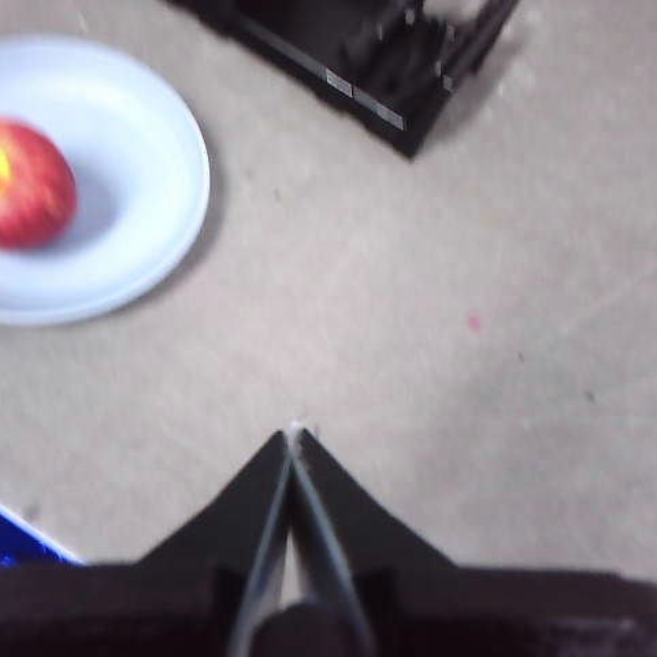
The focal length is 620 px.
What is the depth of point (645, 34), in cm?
53.1
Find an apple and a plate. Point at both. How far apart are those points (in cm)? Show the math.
Apple: at (2, 181), depth ≈ 32.9 cm
Plate: at (129, 140), depth ≈ 41.5 cm
Gap in the image plane ≈ 6.5 cm
Depth gap = 41.5 − 32.9 = 8.6 cm
Straight-line distance = √(gap in the image plane² + depth gap²) = √(6.5² + 8.6²) = 10.8 cm
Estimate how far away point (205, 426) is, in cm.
36.1
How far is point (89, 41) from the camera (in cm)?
44.0
